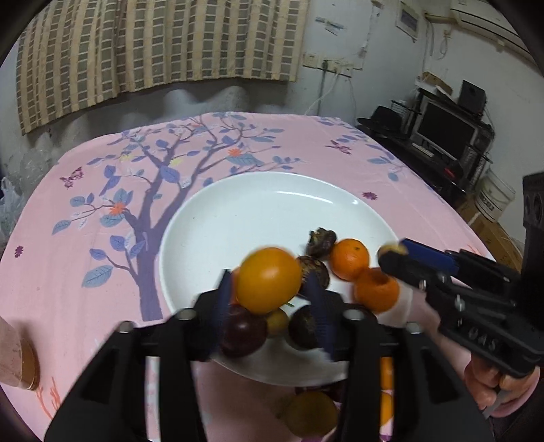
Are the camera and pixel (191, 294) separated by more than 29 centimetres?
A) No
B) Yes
A
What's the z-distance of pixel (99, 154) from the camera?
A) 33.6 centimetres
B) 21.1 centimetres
A
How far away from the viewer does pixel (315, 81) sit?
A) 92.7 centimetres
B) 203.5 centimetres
A
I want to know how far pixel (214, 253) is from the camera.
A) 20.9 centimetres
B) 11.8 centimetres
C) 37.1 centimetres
A
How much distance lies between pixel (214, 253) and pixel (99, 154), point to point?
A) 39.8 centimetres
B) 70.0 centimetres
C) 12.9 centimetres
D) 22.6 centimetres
A
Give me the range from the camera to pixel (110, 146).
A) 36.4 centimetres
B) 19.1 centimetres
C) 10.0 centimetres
A
